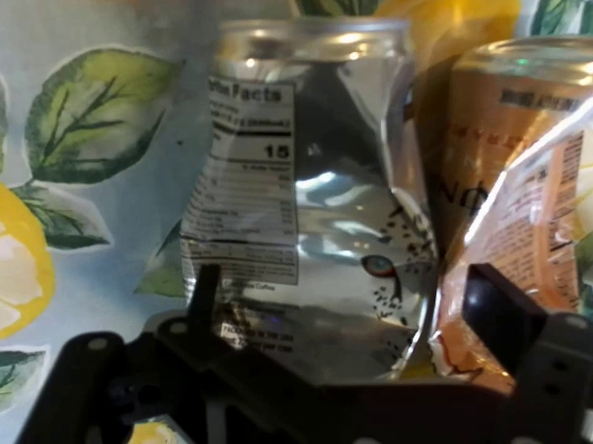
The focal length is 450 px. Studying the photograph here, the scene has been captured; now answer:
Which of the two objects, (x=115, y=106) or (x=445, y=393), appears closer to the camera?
(x=445, y=393)

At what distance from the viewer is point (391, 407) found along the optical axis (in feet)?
0.30

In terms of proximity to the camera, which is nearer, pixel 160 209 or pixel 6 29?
pixel 6 29

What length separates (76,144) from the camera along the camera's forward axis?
0.470 feet

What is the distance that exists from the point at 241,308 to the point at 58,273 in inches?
2.63

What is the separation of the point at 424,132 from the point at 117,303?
0.448 ft

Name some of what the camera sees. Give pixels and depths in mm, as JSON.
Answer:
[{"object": "orange can", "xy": [517, 185], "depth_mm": 164}]

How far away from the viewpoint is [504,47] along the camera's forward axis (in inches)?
6.31

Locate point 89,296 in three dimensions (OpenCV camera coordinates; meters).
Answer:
(-0.077, 0.028, 0.162)

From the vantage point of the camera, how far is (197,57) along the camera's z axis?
146 millimetres

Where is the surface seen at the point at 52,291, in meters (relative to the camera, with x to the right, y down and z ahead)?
(-0.088, 0.025, 0.157)

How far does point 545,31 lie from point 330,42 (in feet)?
0.38

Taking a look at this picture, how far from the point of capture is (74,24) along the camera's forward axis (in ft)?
0.43

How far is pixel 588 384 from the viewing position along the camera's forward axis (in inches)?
3.57

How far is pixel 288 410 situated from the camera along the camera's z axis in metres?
0.08

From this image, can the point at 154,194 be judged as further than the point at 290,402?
Yes

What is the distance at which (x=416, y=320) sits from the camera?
6.49 inches

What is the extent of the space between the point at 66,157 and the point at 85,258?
37 mm
